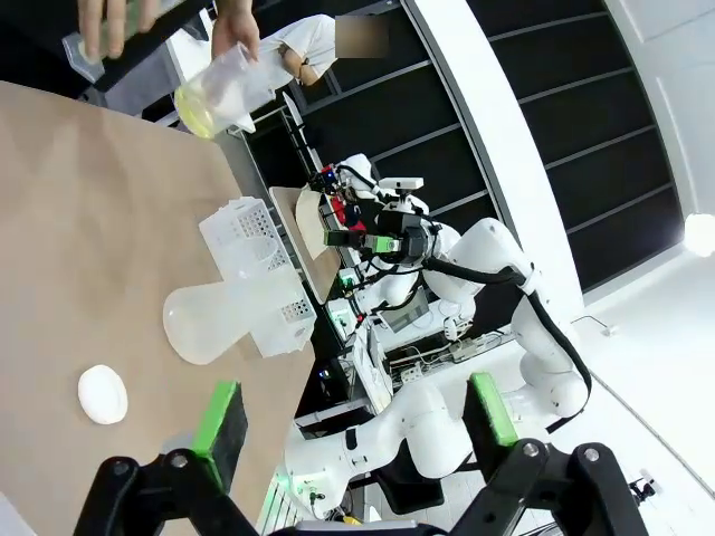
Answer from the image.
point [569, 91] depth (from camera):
349 cm.
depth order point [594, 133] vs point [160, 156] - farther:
Point [594, 133].
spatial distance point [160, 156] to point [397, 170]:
354 cm.
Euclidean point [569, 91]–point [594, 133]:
53 cm.
